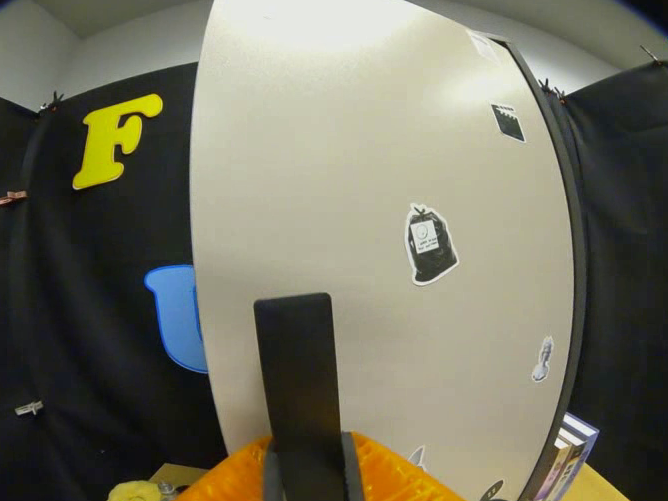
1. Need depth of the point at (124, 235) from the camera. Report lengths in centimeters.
~65.1 cm.
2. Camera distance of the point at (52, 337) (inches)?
~22.4 in.
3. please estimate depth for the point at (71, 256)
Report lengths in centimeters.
~62.5 cm.
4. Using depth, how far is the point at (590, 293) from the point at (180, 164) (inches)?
~47.4 in.
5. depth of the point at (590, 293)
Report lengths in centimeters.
~78.4 cm.
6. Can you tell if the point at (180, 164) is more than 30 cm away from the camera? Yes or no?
Yes.
